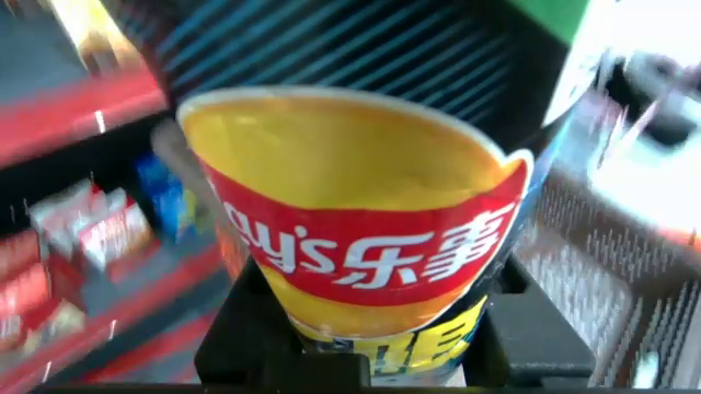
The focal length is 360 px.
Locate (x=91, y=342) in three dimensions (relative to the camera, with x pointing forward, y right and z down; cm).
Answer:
(59.8, -42.5, 24.2)

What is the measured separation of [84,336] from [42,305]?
4.08 inches

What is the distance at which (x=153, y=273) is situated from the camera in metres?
0.654

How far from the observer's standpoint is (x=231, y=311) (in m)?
0.082

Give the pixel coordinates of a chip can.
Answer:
(362, 208)

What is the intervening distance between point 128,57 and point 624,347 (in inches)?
24.11

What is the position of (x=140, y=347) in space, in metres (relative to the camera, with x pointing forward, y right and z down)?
(0.845, -0.485, 0.355)

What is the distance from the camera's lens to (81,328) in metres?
0.593

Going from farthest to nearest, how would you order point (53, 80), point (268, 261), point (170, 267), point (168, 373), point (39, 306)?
point (168, 373) > point (170, 267) > point (39, 306) > point (53, 80) > point (268, 261)

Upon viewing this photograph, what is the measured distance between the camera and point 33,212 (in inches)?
22.08

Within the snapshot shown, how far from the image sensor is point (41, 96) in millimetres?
357

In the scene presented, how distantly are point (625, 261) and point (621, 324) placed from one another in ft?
0.239

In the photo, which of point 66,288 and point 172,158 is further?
point 66,288

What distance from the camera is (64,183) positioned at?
577mm

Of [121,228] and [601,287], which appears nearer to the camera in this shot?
[601,287]

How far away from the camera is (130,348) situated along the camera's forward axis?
2.739 feet

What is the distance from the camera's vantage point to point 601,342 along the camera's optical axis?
1.293 feet

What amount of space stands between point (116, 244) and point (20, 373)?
229 millimetres
